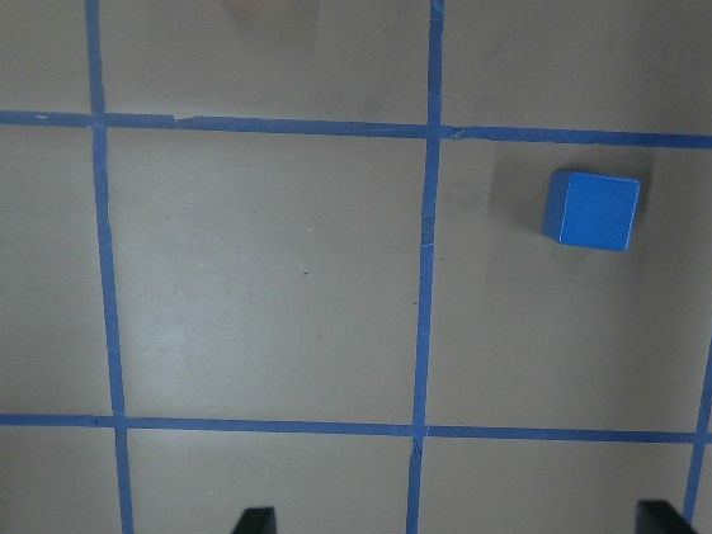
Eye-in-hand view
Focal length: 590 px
[request] How wide is the blue block @ column 590, row 206 from the gripper's point of view, in centimetres? Roughly is fine.
[reply] 6
